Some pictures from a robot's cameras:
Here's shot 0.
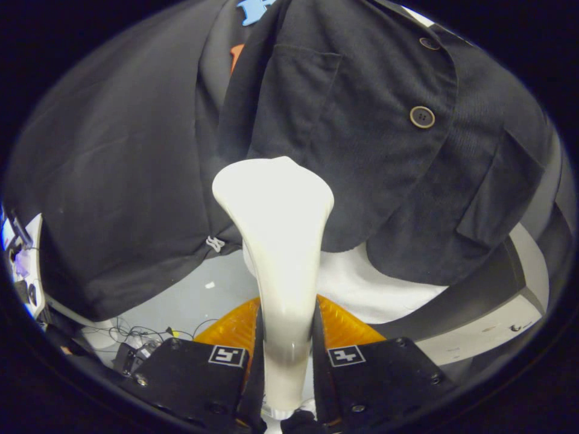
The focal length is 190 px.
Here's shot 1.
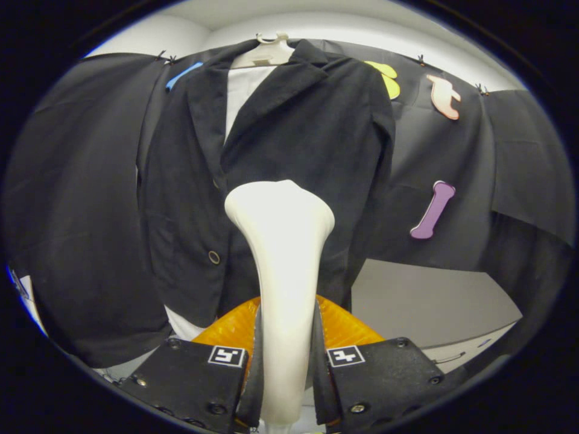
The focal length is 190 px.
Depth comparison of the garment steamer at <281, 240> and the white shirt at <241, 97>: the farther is the white shirt.
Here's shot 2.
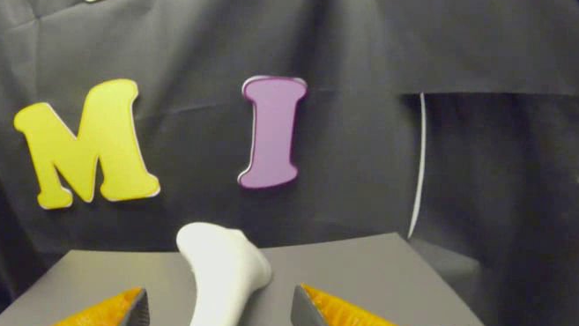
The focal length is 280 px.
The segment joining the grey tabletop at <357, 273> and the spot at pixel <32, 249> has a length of forty-five centimetres.
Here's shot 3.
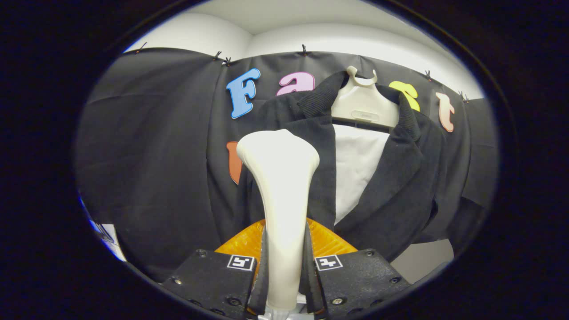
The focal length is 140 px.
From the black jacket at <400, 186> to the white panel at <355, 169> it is eight centimetres.
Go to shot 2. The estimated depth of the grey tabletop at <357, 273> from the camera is twenty-eight centimetres.
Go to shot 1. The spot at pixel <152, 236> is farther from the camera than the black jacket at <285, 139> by six centimetres.
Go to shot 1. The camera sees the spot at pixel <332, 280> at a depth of twenty-seven centimetres.
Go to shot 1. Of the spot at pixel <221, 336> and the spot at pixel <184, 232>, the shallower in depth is the spot at pixel <221, 336>.
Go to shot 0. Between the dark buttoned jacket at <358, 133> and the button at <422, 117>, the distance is six centimetres.
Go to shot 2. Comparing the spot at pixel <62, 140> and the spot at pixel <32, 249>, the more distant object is the spot at pixel <62, 140>.
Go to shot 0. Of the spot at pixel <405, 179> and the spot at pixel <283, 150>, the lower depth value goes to the spot at pixel <405, 179>.
